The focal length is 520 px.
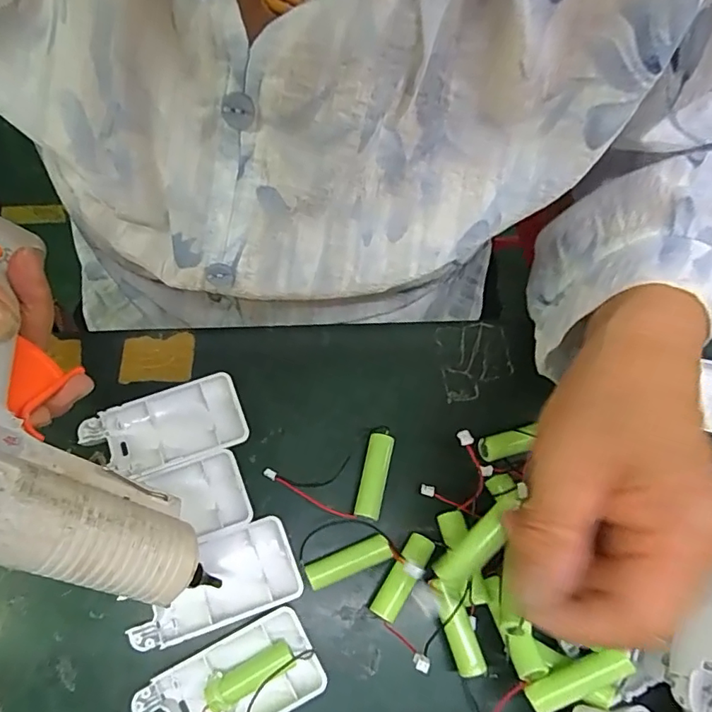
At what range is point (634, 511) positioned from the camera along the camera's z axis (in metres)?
0.198

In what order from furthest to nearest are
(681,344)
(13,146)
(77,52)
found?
1. (13,146)
2. (681,344)
3. (77,52)

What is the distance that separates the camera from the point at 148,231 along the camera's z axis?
24.9 cm

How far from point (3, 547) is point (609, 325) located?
260 millimetres

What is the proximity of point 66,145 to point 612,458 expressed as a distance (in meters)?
0.239

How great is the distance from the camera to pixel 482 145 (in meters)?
0.246

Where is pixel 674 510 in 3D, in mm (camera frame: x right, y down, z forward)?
(106, 54, 193)

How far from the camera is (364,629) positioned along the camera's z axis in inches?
10.91

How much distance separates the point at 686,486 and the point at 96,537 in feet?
0.714

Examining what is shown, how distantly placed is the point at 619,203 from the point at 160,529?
0.282 metres

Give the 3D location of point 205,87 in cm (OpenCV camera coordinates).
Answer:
(-5.9, -10.1, 19.9)

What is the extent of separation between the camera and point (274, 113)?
201 millimetres

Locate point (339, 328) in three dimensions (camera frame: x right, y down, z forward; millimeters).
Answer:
(-14, -16, 338)

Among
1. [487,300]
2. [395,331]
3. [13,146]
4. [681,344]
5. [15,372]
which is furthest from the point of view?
[13,146]

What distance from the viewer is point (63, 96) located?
184mm

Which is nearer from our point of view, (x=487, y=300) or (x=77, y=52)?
(x=77, y=52)

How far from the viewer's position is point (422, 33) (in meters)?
0.190

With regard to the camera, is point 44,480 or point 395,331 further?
point 395,331

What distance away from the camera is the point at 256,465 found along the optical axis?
0.301 m

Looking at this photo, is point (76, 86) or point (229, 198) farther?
point (229, 198)

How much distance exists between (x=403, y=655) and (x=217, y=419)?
0.169 metres

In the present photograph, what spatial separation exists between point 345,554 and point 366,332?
0.140m

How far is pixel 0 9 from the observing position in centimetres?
18.4
